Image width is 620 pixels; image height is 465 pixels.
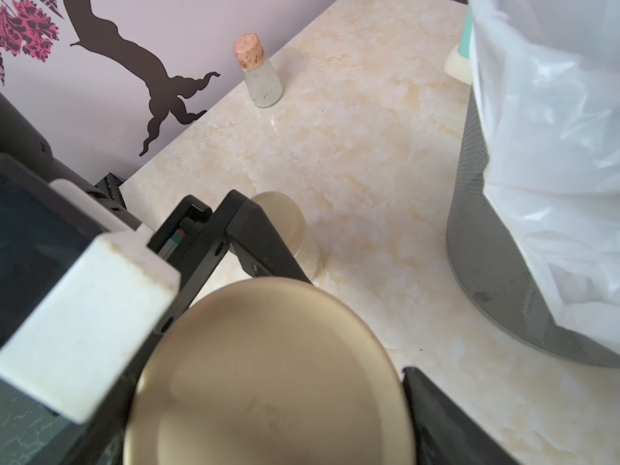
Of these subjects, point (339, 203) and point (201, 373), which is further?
point (339, 203)

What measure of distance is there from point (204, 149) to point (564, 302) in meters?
0.563

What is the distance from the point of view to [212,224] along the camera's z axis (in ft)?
0.448

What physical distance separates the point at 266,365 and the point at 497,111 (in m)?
0.131

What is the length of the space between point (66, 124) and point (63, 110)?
25mm

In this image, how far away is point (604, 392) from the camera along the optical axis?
0.309 metres

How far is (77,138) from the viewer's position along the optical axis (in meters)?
0.536

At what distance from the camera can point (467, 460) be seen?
6.7 centimetres

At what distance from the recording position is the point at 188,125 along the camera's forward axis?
0.676 metres

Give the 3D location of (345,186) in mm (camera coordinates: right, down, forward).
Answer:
(51, -65, 457)

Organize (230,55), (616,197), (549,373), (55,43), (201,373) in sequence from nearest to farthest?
1. (201,373)
2. (616,197)
3. (549,373)
4. (55,43)
5. (230,55)

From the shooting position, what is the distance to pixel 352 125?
50.1cm

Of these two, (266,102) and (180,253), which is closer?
(180,253)

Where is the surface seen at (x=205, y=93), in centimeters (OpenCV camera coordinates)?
(-24.5, -30.2, 65.3)

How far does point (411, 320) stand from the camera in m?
0.365

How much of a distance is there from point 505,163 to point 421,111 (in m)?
0.385

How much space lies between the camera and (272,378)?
0.088 meters

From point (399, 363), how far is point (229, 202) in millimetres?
290

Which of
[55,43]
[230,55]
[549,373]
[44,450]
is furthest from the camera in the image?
[230,55]

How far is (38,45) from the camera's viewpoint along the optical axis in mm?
421

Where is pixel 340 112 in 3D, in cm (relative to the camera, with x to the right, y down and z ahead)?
(4.9, -19.6, 51.9)

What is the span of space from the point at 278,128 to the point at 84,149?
411 millimetres

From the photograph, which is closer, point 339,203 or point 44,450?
point 44,450
